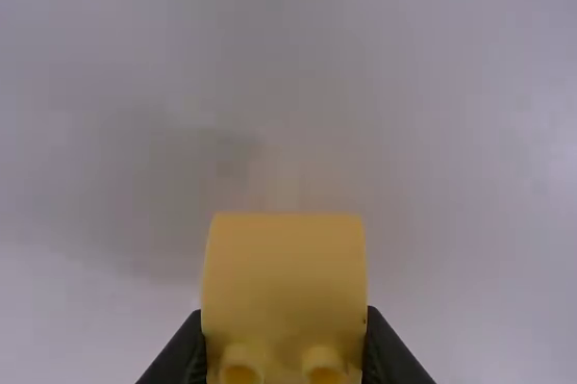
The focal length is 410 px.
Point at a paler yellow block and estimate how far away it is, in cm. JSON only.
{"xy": [285, 297], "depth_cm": 7.7}
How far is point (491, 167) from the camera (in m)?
0.105
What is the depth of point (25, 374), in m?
0.138
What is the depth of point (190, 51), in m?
0.091
